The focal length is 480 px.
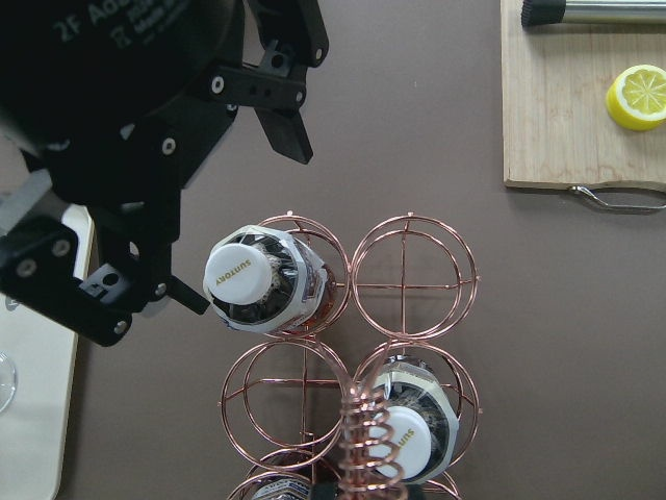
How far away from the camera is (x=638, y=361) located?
0.433m

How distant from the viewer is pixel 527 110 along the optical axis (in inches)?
19.04

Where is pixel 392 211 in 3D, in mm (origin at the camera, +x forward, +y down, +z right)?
(481, -41, 59)

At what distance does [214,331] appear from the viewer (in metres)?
0.466

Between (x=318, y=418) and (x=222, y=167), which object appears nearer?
(x=318, y=418)

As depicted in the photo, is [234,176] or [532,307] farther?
[234,176]

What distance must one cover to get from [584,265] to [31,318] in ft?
1.770

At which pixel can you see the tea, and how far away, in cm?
(255, 283), 25.2 cm

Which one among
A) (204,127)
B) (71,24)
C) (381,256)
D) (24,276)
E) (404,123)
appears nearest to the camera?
(71,24)

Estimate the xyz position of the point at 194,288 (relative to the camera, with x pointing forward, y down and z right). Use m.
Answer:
(0.476, 0.035, -0.137)

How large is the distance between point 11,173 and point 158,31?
0.510m

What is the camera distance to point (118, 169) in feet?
0.465

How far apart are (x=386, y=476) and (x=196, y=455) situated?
232 millimetres

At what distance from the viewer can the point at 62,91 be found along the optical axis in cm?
11.0

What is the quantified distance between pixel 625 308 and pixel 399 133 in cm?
27.2

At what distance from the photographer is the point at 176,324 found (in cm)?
47.0

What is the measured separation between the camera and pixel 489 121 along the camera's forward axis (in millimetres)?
495

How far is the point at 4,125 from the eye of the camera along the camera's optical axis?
11.4 centimetres
